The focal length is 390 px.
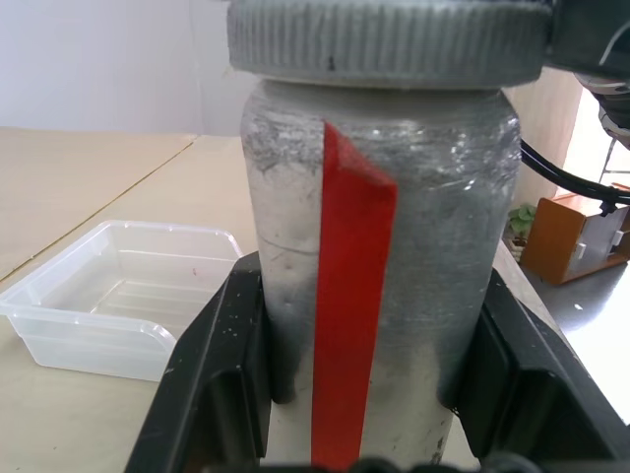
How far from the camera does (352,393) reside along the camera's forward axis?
66 millimetres

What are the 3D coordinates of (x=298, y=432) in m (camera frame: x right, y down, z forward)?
(-0.003, 0.039, 0.077)

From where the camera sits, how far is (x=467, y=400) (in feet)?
0.23

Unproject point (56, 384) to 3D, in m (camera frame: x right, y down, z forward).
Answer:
(-0.134, 0.078, 0.198)

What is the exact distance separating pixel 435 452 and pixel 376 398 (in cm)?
2.9

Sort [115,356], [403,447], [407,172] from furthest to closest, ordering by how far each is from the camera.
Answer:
1. [115,356]
2. [403,447]
3. [407,172]

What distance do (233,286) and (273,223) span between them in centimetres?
1.9

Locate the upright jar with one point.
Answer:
[379, 267]

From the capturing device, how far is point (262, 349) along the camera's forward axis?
0.217ft

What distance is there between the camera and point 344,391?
0.216 feet

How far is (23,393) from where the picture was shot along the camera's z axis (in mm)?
194

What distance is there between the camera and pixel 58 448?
16.9cm

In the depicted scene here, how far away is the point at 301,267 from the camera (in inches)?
2.36

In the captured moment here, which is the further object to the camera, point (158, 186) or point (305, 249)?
point (158, 186)

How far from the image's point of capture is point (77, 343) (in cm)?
19.1

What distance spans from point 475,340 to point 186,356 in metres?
0.05

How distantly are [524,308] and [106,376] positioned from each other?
209mm

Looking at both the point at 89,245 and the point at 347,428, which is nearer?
the point at 347,428
